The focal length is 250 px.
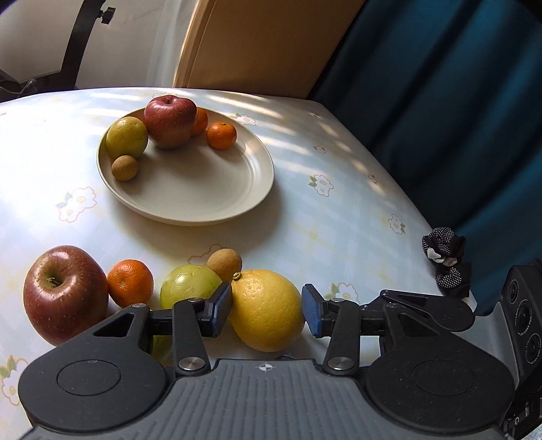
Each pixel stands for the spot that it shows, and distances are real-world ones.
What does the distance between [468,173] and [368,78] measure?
12.78 inches

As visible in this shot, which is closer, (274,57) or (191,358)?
(191,358)

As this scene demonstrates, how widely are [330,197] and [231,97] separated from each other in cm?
26.5

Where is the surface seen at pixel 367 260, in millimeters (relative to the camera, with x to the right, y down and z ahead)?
(125, 39, 299)

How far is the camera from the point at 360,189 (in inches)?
15.53

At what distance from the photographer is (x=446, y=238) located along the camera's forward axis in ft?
1.079

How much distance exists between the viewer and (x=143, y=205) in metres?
0.216

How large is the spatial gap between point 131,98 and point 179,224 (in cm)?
26.6

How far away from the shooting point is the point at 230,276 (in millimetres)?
197

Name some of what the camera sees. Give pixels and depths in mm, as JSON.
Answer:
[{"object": "small brown fruit", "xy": [224, 263], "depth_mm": 196}, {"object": "green citrus", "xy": [190, 284], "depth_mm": 157}, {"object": "plate", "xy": [216, 189], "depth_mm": 264}, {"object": "tangerine", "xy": [130, 282], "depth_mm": 149}, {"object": "table", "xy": [356, 210], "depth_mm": 351}]

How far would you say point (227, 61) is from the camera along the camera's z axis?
412 millimetres

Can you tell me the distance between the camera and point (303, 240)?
0.275 meters

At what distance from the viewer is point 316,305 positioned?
0.114 m

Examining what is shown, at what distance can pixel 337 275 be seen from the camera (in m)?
0.264

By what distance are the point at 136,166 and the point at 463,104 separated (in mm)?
587

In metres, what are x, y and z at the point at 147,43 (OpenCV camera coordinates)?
(-0.461, -0.716, 0.698)

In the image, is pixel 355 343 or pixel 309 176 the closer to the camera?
pixel 355 343

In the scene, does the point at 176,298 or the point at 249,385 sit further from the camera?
the point at 176,298
